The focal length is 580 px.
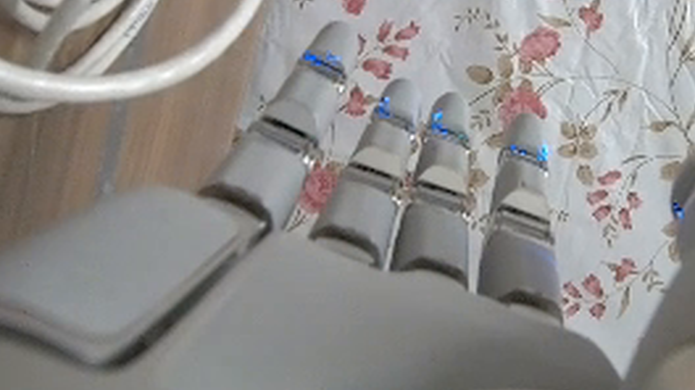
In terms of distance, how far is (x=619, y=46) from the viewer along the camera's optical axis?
1.763 ft

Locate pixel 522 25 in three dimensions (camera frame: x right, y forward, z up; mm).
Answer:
(173, 541, 154)

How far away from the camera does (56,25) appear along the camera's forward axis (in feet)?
0.62

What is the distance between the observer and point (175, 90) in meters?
0.36

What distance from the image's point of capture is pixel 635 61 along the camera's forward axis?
54.0cm

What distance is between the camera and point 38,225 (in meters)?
0.26

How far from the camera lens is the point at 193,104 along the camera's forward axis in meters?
0.41

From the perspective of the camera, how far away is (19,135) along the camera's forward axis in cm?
22.1

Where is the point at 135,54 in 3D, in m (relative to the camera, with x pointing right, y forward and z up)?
(-0.093, 0.290, 0.061)

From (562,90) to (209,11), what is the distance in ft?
1.14

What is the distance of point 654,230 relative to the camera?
0.59 metres

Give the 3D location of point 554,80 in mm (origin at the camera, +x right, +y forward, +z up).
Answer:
(209, 553, 106)

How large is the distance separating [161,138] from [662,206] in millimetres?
492

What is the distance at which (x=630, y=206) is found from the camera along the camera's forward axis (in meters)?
0.58

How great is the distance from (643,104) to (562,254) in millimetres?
170
